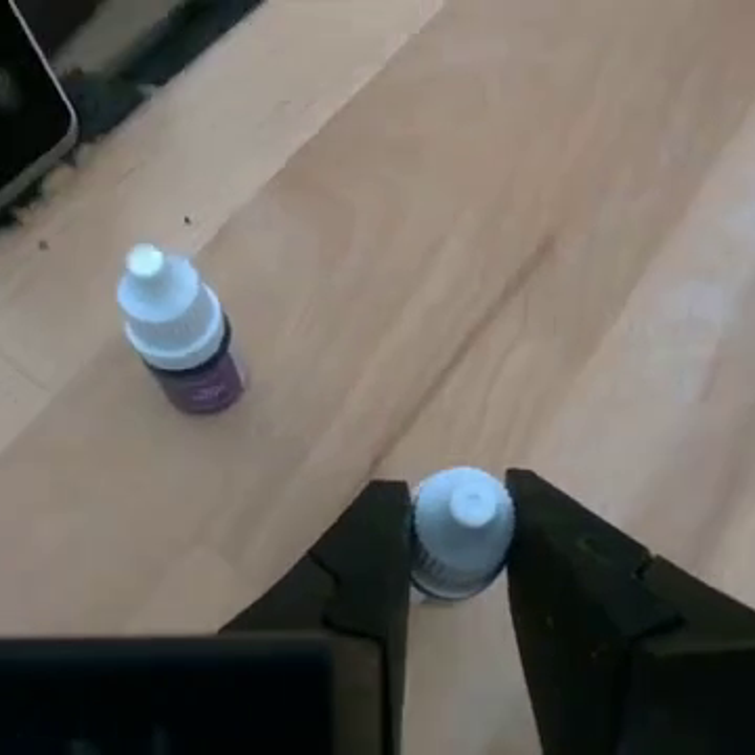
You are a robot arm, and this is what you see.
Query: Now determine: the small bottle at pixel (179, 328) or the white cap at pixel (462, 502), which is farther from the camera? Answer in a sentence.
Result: The more distant is the small bottle.
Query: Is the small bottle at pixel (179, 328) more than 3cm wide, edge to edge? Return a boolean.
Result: false
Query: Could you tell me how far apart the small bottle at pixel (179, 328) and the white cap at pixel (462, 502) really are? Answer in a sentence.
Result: They're about 6.2cm apart.
